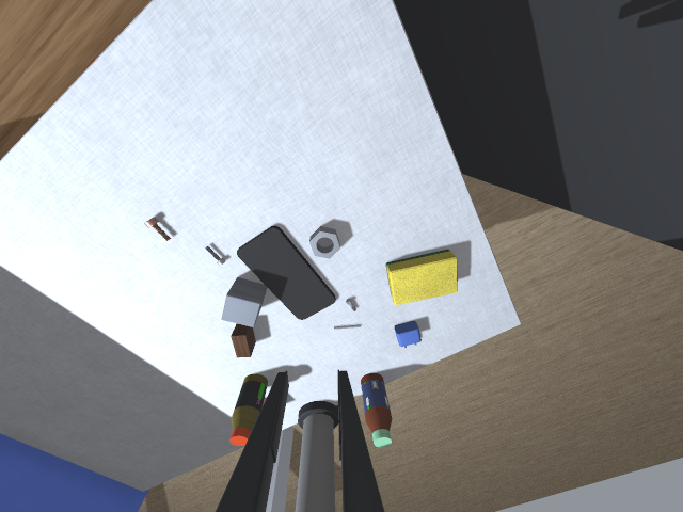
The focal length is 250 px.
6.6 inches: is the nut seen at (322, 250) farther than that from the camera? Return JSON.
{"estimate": true}

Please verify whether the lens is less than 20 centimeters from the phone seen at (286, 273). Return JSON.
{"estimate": false}

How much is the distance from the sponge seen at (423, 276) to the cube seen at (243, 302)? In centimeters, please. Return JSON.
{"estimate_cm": 26.1}

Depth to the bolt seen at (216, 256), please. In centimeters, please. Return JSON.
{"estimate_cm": 36.3}

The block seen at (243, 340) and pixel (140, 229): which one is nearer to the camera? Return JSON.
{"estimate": "pixel (140, 229)"}

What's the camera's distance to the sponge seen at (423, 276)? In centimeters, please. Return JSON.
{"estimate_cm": 36.9}

